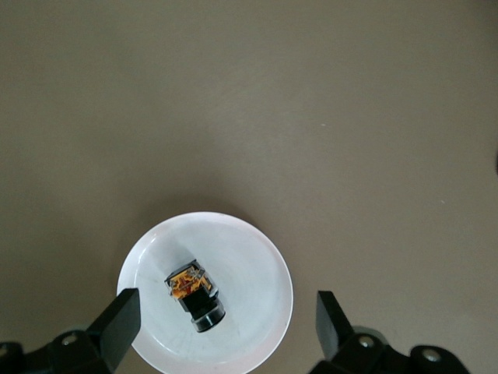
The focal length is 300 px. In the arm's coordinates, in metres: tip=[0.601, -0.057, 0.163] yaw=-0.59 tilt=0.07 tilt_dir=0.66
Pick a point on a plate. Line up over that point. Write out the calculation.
Plate: at (243, 261)
Going straight down, the gripper lands at: (236, 236)
Offset right in the picture ≈ 0.007 m
Offset up in the picture ≈ -0.028 m
Picture right, in the arm's axes = (cos(yaw), sin(yaw)) = (cos(-0.59), sin(-0.59)) = (0.831, -0.556)
Picture up, in the arm's axes = (-sin(yaw), cos(yaw)) = (0.556, 0.831)
Move = offset right × picture right + offset up × picture up = 0.007 × (0.831, -0.556) + (-0.028) × (0.556, 0.831) = (-0.010, -0.027) m
Goal = tip + move = (0.601, -0.057) + (-0.010, -0.027) = (0.591, -0.084) m
Distance to move = √((-0.010)² + (-0.027)²) = 0.029 m
Lined up to begin with (within 0.02 m)? 0.029 ≥ 0.02, so no
